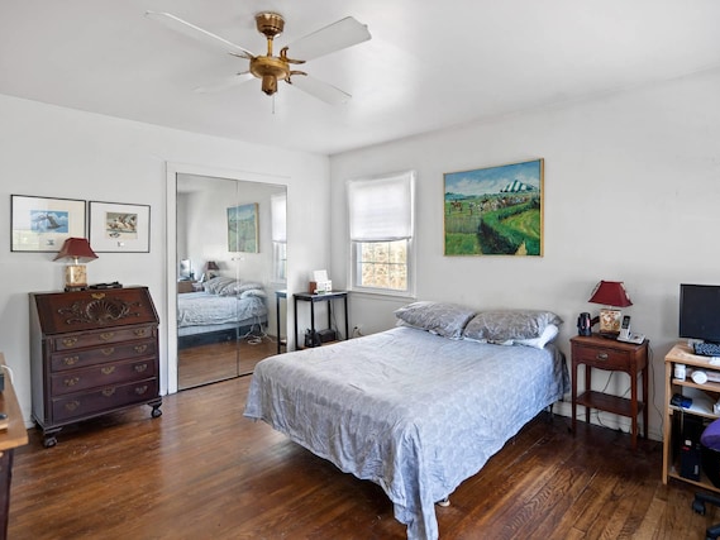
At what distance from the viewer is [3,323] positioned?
3.12 m

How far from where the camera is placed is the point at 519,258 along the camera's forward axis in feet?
11.8

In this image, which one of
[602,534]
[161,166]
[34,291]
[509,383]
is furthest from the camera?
[161,166]

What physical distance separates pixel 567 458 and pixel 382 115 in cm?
301

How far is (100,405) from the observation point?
3.13 metres

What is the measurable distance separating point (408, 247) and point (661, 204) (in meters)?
2.27

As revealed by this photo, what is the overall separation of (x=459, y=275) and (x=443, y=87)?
5.83ft

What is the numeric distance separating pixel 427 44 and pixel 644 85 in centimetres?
175

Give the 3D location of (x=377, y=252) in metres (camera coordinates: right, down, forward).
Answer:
(0.21, -0.21, 4.82)

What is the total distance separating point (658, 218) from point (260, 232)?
3.65 metres

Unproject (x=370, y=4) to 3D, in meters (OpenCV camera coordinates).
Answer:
(0.05, -1.27, 1.93)

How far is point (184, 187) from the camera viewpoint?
404cm

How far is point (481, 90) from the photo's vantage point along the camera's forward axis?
9.86 feet

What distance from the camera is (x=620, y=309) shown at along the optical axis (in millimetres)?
3049

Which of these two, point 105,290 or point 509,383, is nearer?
point 509,383

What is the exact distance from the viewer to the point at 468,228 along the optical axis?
3887mm

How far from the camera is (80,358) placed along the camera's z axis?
305 centimetres

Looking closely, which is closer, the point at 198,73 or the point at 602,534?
the point at 602,534

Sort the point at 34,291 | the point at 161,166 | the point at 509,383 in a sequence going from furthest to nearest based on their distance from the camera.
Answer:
1. the point at 161,166
2. the point at 34,291
3. the point at 509,383

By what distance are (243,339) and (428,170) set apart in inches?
106

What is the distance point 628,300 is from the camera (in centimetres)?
291

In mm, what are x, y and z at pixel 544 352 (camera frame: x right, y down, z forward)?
(1403, 624, 3069)

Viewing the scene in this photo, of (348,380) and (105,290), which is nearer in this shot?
(348,380)
